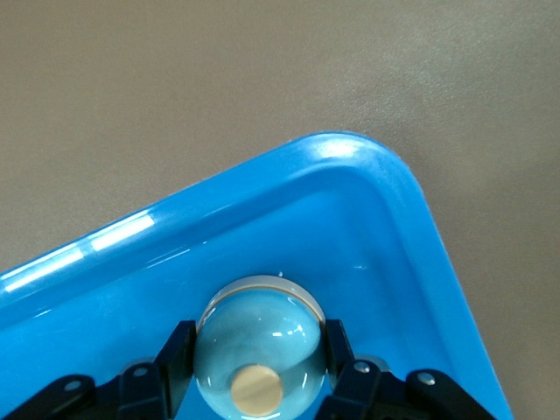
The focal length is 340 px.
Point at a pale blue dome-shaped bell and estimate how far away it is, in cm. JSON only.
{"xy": [259, 350], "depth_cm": 12.9}
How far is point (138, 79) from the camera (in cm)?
16.3
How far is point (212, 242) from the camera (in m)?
0.16
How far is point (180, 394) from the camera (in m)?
0.13
